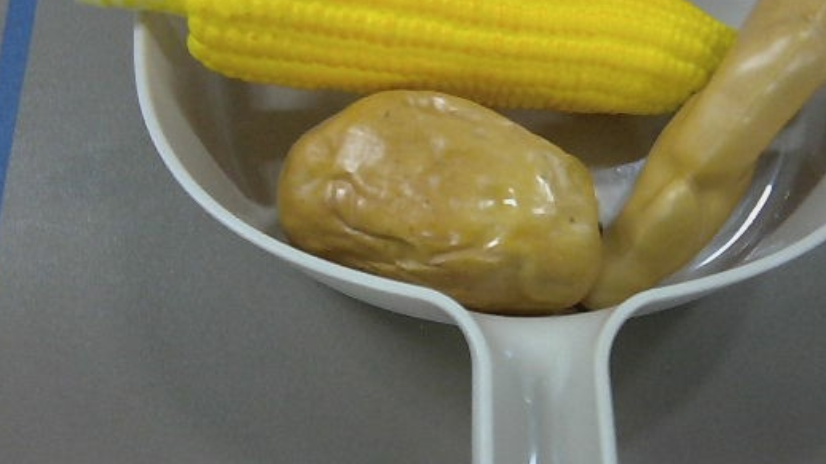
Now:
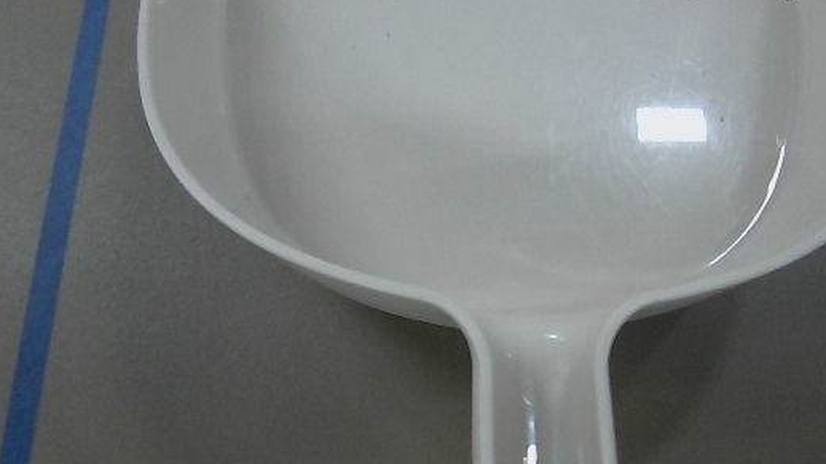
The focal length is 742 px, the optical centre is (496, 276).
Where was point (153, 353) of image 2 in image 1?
[78, 427]
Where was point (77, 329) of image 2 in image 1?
out of view
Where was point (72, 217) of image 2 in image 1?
out of view
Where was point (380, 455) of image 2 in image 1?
out of view
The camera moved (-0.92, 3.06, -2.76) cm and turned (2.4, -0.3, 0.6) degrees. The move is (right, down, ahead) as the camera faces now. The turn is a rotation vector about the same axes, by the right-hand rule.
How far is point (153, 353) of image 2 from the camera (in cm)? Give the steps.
Same point in image 1: (78, 427)
Lens distortion: small
Without the rotation = (78, 427) rotated by (-2.4, 0.3, -0.6) degrees = (81, 464)
Parallax in y = 464 - 353 = 111 px
Pixels from centre = 464 - 276 = 188 px
Depth = (focal length · move down - pixels from centre · move ahead) / parallax = (742 · 3.06 - 188 · (-2.76)) / 111 = (2270.52 - (-518.88)) / 111 = 2789.4 / 111 = 25.1 cm
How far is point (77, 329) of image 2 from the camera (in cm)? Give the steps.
Same point in image 1: out of view, so can't triangulate
Depth by eye ≈ 25.1 cm
